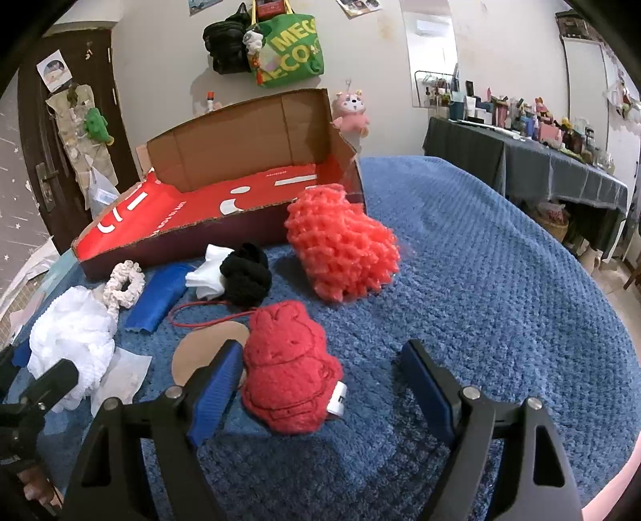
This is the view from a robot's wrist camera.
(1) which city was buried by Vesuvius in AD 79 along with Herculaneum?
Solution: Pompeii was buried in that eruption.
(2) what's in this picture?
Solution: A two-jaw gripper over a blue-covered surface with soft items and an open cardboard box, in a room with a cluttered table at the back.
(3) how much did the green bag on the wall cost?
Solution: Can't tell the price of the bag from the photo.
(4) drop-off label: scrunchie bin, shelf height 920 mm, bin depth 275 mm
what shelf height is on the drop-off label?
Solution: The shelf height is 920 mm.
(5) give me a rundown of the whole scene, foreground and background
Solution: A gripper is reaching over a surface covered in blue textured fabric, with a red knitted item, a coral bumpy pouf, a cream scrunchie and white cloth or mesh pieces on it. An open cardboard box with a red interior sits behind them. Further back there's a dark door, bags hanging on the wall and a table crowded with small items.
(6) Please compare the red floor located at (194,206) and the point located at (288,368) and say which is nearer to the camera.
Solution: point located at (288,368)
